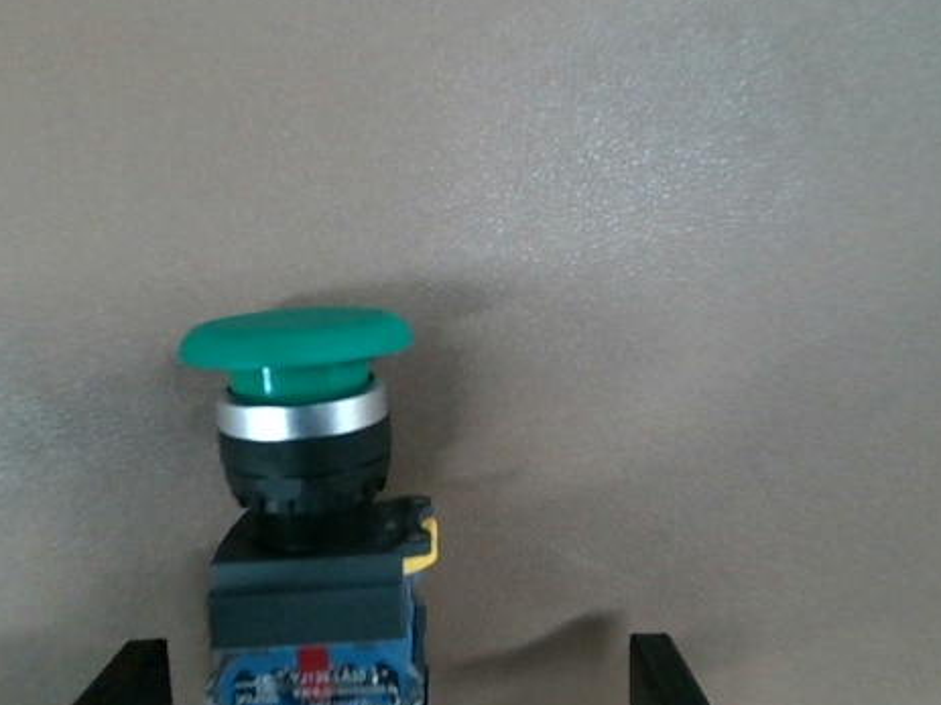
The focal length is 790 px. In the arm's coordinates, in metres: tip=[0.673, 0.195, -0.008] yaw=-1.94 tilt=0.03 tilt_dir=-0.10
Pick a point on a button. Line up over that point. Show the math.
Button: pixel (307, 547)
Going straight down, the gripper lands at: (400, 651)
Gap right in the image: about -0.013 m
Gap up in the image: about 0.031 m
Image right, in the arm's axes = (cos(yaw), sin(yaw)) = (cos(-1.94), sin(-1.94)) = (-0.361, -0.933)
Image up, in the arm's axes = (-sin(yaw), cos(yaw)) = (0.933, -0.361)
Move = gap right * image right + gap up * image up = -0.013 * (-0.361, -0.933) + 0.031 * (0.933, -0.361) = (0.034, 0.001) m
Target = tip + move = (0.673, 0.195) + (0.034, 0.001) = (0.707, 0.196) m
Distance to move = sqrt(0.034^2 + 0.001^2) = 0.034 m
Lined up to begin with (within 0.02 m)? 0.034 >= 0.02, so no
